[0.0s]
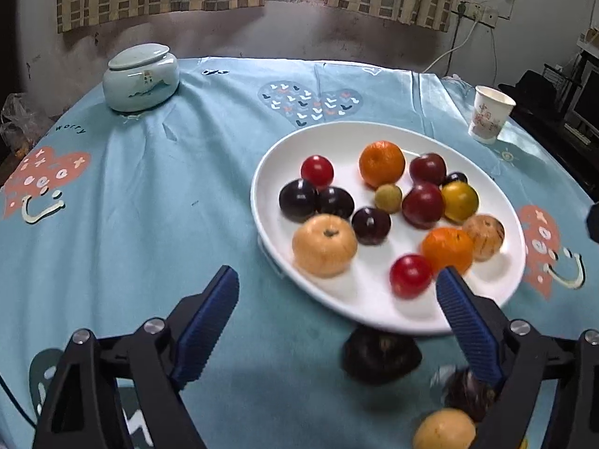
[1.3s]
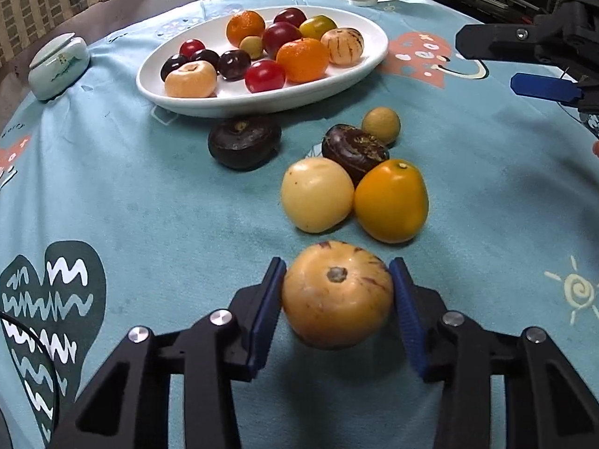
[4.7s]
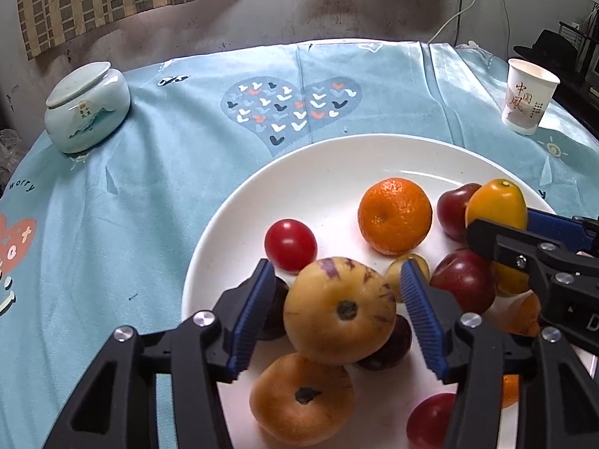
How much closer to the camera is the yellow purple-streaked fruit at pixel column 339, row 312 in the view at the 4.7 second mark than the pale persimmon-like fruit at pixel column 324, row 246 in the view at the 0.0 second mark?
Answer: 88 mm
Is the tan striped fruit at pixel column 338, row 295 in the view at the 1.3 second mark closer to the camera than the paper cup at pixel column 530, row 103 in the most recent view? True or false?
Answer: true
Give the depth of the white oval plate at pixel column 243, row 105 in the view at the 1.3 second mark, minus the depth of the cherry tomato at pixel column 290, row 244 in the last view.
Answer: 23 mm
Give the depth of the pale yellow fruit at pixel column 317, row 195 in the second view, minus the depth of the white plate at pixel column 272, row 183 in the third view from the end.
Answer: -111 mm
